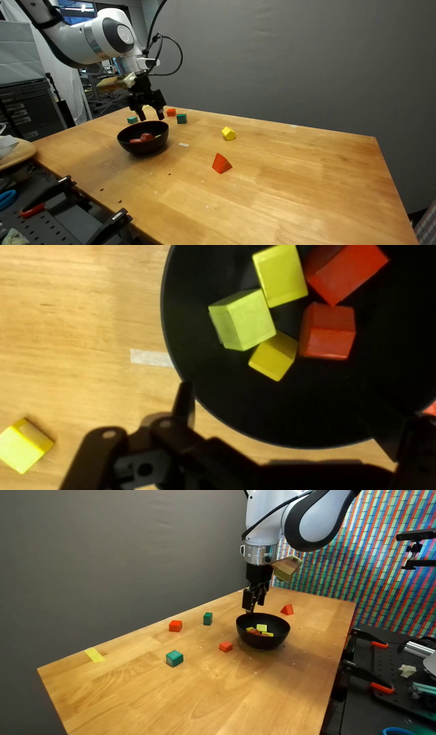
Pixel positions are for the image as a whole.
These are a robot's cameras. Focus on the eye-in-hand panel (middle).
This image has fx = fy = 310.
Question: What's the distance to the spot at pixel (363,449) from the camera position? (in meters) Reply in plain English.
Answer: Along the camera's viewing axis, the spot at pixel (363,449) is 0.267 m out.

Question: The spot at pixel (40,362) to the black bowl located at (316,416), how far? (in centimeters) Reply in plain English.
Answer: The distance from the spot at pixel (40,362) to the black bowl located at (316,416) is 24.7 cm.

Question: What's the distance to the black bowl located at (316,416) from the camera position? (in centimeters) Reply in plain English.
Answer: In camera coordinates, the black bowl located at (316,416) has a depth of 21.6 cm.

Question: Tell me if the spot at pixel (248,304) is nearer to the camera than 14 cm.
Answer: no

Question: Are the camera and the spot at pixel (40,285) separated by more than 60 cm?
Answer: no

